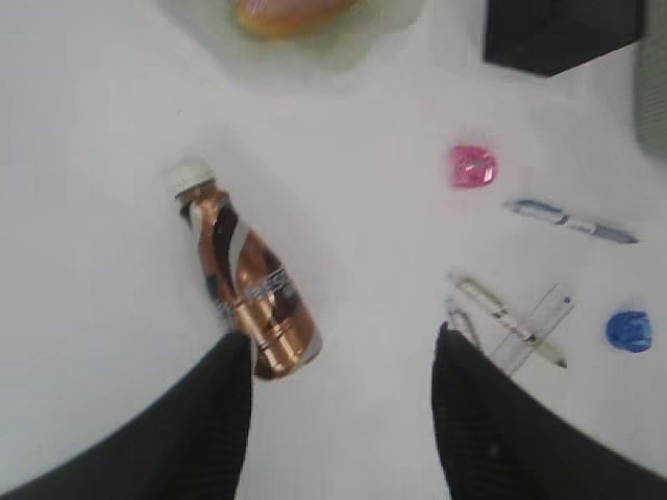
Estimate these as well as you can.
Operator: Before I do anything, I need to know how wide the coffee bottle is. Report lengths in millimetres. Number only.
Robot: 49
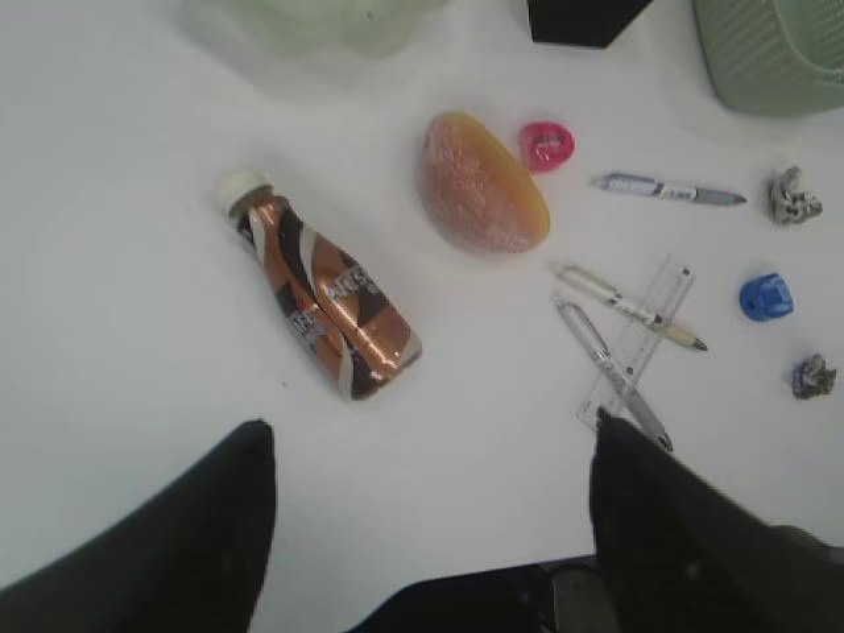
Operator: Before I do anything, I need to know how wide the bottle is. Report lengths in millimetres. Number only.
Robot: 52
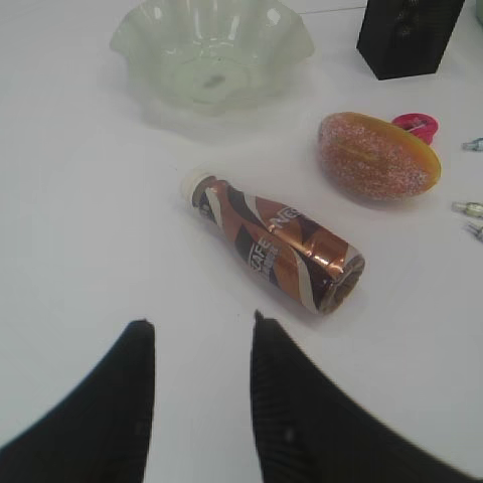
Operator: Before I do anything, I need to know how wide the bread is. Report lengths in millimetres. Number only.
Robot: 71
